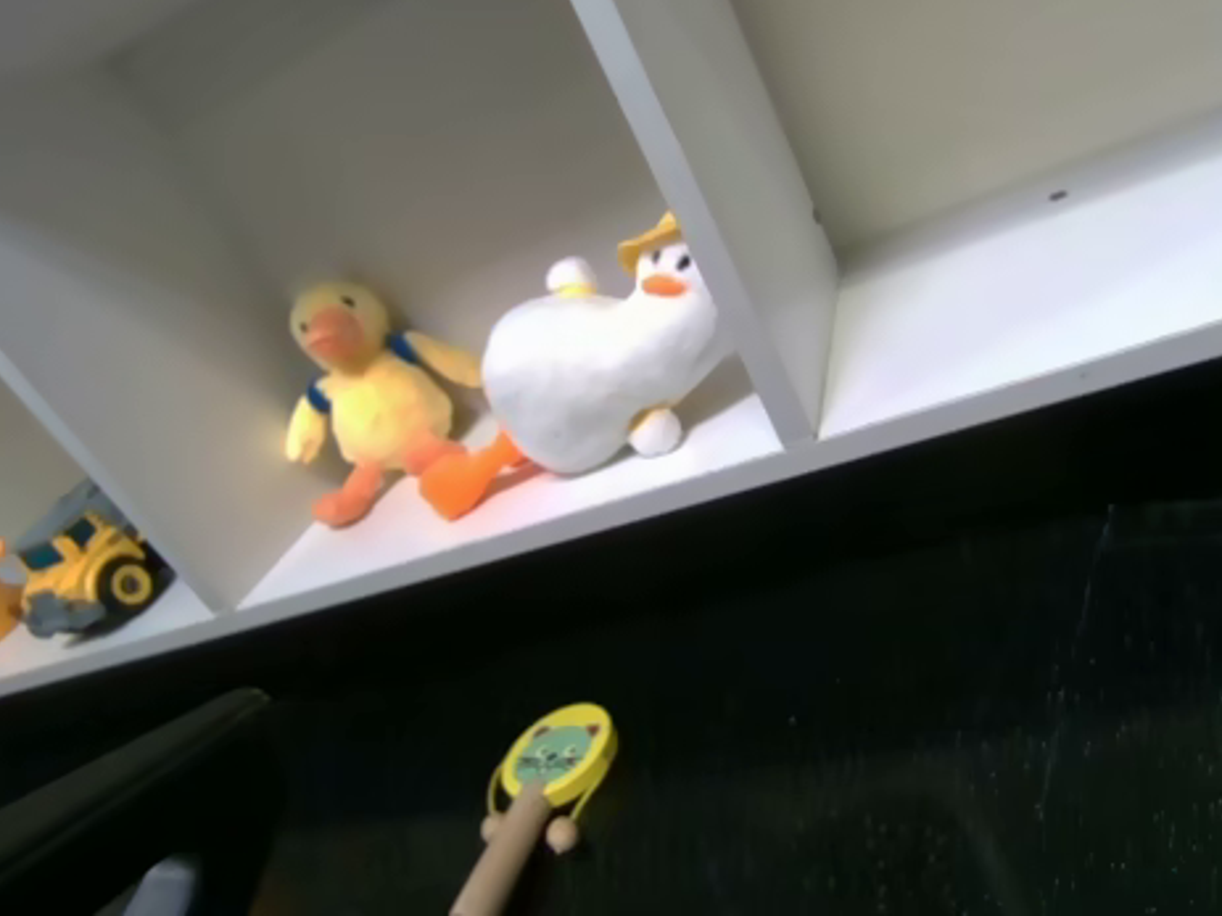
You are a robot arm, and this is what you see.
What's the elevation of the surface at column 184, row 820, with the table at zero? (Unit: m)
0.20m

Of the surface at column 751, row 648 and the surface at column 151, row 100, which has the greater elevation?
the surface at column 151, row 100

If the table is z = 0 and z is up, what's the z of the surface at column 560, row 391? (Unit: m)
0.13m

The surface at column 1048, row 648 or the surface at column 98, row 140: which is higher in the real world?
the surface at column 98, row 140

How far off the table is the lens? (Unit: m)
0.24m

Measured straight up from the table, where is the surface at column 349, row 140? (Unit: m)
0.25m

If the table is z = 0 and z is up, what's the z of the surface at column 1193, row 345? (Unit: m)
0.08m

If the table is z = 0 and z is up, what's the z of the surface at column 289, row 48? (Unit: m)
0.30m

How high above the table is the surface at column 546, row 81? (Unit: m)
0.23m

